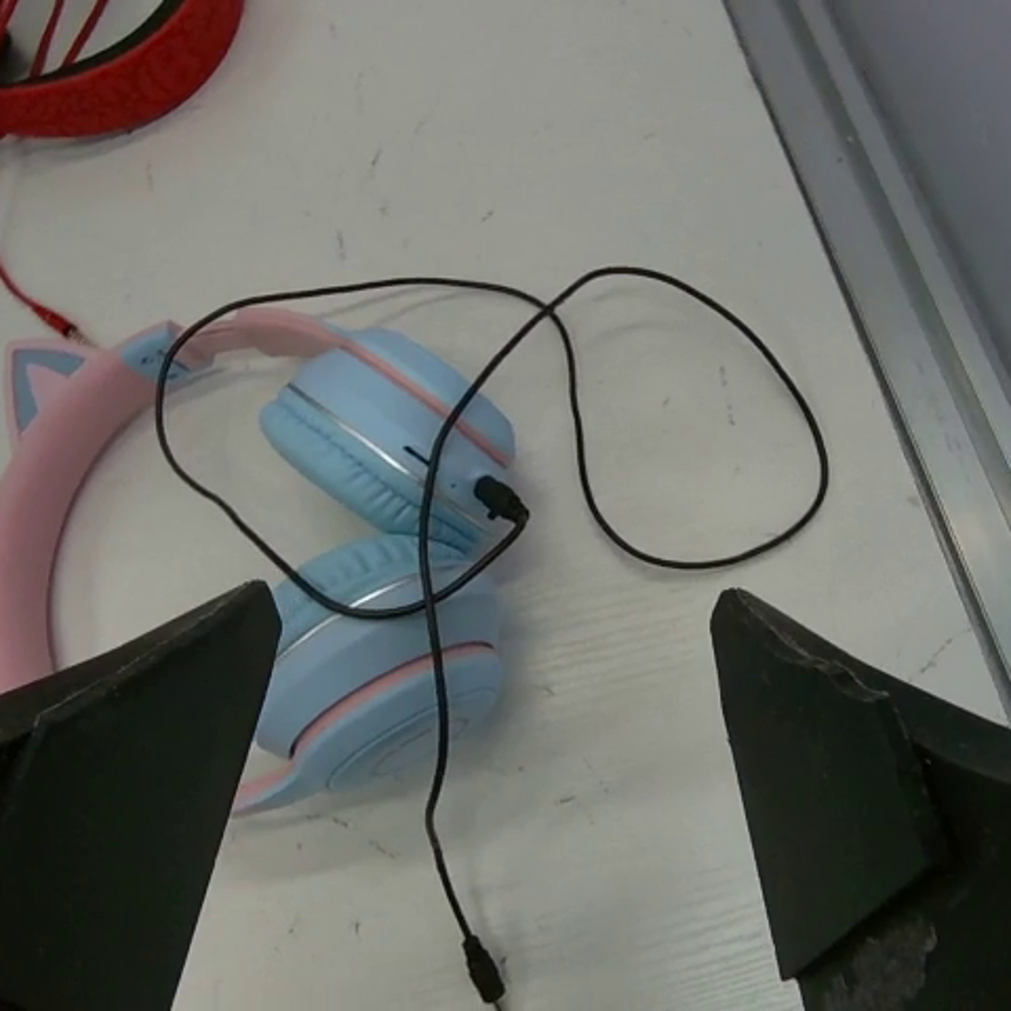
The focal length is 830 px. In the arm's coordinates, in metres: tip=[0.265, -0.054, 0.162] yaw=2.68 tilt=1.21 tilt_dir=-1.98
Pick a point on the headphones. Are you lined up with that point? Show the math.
Headphones: pixel (350, 706)
Going straight down, the gripper lands at: (565, 694)
Gap right in the picture: about -0.051 m
Gap up in the picture: about -0.011 m
Picture right, in the arm's axes = (cos(yaw), sin(yaw)) = (cos(2.68), sin(2.68)) = (-0.895, 0.445)
Picture up, in the arm's axes = (-sin(yaw), cos(yaw)) = (-0.445, -0.895)
Move = gap right * picture right + gap up * picture up = -0.051 * (-0.895, 0.445) + (-0.011) * (-0.445, -0.895) = (0.051, -0.013) m
New position = tip + move = (0.265, -0.054) + (0.051, -0.013) = (0.316, -0.067) m
Length of the move = sqrt(0.051^2 + (-0.013)^2) = 0.053 m
Lined up (within 0.02 m)? 0.053 >= 0.02, so no
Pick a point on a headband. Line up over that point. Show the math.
Headband: pixel (74, 394)
Going straight down, the gripper lands at: (565, 694)
Gap right in the picture: about -0.184 m
Gap up in the picture: about 0.109 m
Picture right, in the arm's axes = (cos(yaw), sin(yaw)) = (cos(2.68), sin(2.68)) = (-0.895, 0.445)
Picture up, in the arm's axes = (-sin(yaw), cos(yaw)) = (-0.445, -0.895)
Move = gap right * picture right + gap up * picture up = -0.184 * (-0.895, 0.445) + 0.109 * (-0.445, -0.895) = (0.116, -0.179) m
New position = tip + move = (0.265, -0.054) + (0.116, -0.179) = (0.381, -0.233) m
Length of the move = sqrt(0.116^2 + (-0.179)^2) = 0.213 m
Lined up before the move (within 0.02 m)? 0.213 >= 0.02, so no
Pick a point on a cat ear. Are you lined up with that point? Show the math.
Cat ear: pixel (43, 367)
Going straight down, the gripper lands at: (565, 694)
Gap right in the picture: about -0.219 m
Gap up in the picture: about 0.135 m
Picture right, in the arm's axes = (cos(yaw), sin(yaw)) = (cos(2.68), sin(2.68)) = (-0.895, 0.445)
Picture up, in the arm's axes = (-sin(yaw), cos(yaw)) = (-0.445, -0.895)
Move = gap right * picture right + gap up * picture up = -0.219 * (-0.895, 0.445) + 0.135 * (-0.445, -0.895) = (0.136, -0.218) m
New position = tip + move = (0.265, -0.054) + (0.136, -0.218) = (0.401, -0.272) m
Length of the move = sqrt(0.136^2 + (-0.218)^2) = 0.257 m
Lined up (within 0.02 m)? 0.257 >= 0.02, so no
